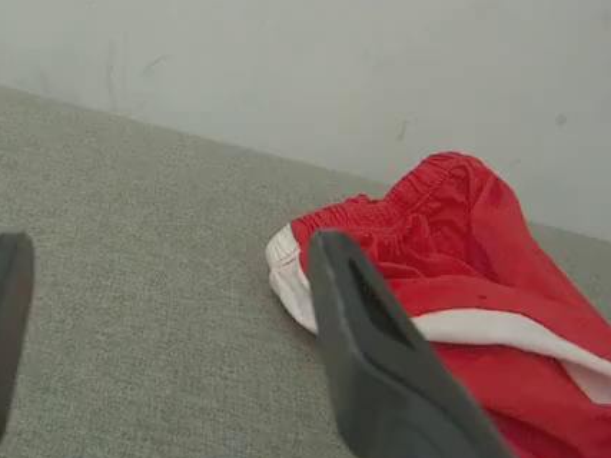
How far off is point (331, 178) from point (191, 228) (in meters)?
0.139

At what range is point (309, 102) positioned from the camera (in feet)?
2.022

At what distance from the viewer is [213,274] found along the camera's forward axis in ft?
1.061

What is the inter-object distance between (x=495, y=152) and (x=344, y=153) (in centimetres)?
13.2

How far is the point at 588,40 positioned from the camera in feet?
1.950

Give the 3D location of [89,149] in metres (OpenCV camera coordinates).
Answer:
(-0.126, -0.046, 0.397)

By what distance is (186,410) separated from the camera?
0.838 feet

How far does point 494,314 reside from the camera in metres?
0.271

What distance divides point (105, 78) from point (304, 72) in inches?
6.87

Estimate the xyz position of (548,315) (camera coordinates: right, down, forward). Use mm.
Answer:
(88, 31, 279)

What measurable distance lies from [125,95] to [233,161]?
0.214m

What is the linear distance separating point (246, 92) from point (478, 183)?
0.977ft

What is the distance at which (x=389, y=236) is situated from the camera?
353mm

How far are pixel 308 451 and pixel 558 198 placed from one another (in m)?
0.490

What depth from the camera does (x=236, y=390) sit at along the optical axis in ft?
0.883

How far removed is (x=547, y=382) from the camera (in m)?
0.252

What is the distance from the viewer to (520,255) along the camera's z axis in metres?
0.330

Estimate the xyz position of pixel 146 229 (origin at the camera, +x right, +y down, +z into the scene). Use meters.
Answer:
(-0.077, 0.001, 0.338)
